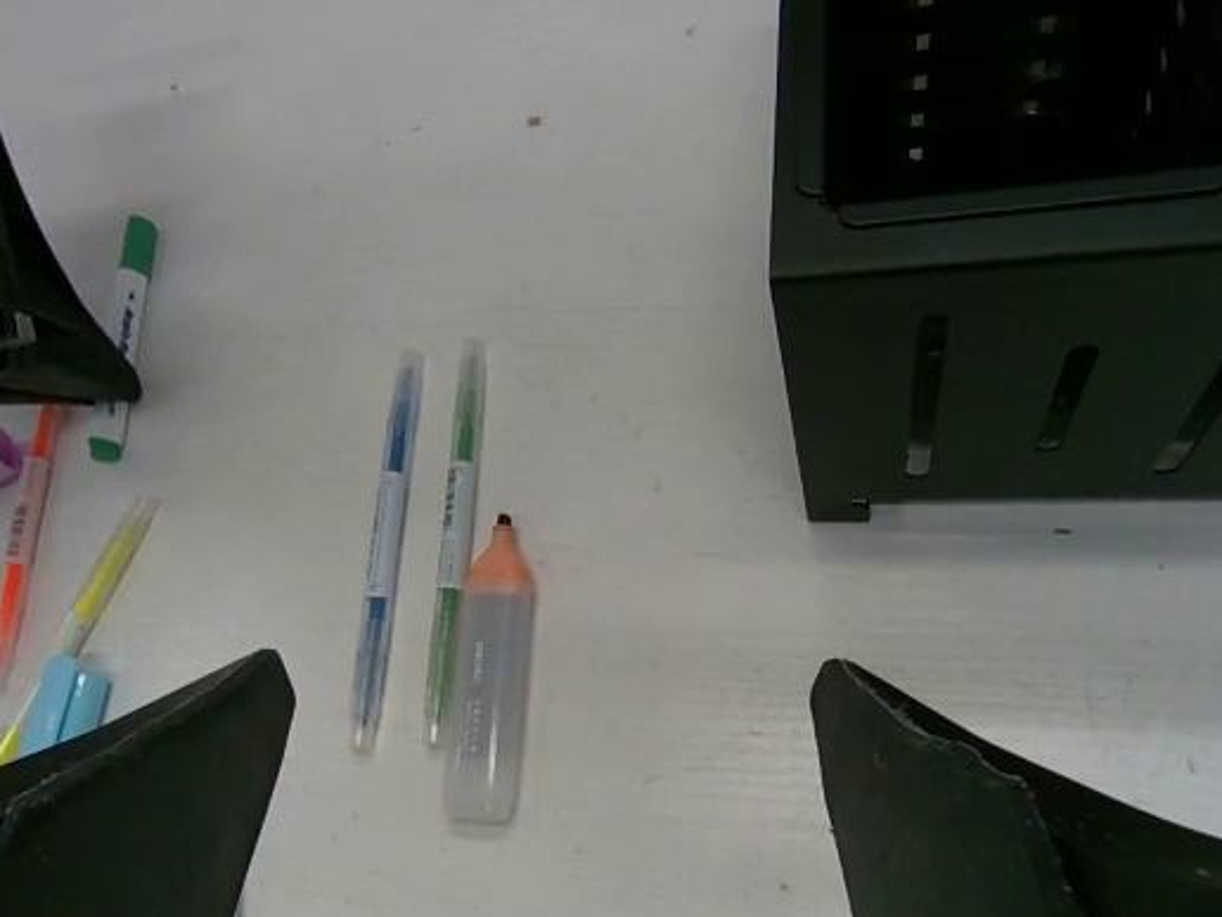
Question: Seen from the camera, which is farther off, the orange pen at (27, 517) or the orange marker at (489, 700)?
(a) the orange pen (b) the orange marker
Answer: (a) the orange pen

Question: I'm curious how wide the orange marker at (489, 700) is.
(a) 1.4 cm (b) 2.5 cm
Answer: (b) 2.5 cm

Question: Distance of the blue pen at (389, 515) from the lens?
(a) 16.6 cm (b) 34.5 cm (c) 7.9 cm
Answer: (b) 34.5 cm

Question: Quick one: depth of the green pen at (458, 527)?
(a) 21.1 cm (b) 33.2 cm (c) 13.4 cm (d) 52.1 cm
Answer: (b) 33.2 cm

